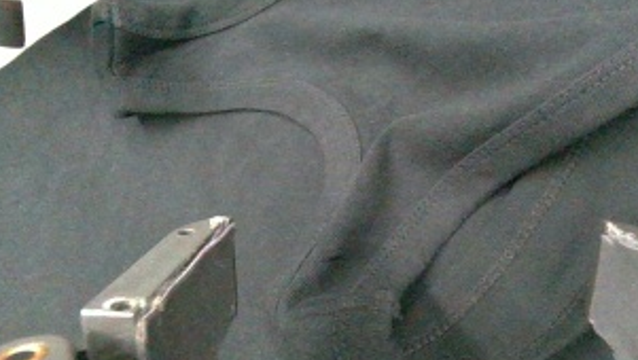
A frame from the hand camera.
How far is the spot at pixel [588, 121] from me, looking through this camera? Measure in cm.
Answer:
13.0 centimeters
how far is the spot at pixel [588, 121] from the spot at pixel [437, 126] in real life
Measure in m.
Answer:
0.051 meters
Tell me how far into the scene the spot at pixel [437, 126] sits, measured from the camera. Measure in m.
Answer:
0.166 meters
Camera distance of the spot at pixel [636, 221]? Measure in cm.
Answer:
12.7 centimeters
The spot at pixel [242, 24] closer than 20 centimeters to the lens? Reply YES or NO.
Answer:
NO
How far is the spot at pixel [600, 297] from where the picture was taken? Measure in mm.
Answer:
87 millimeters
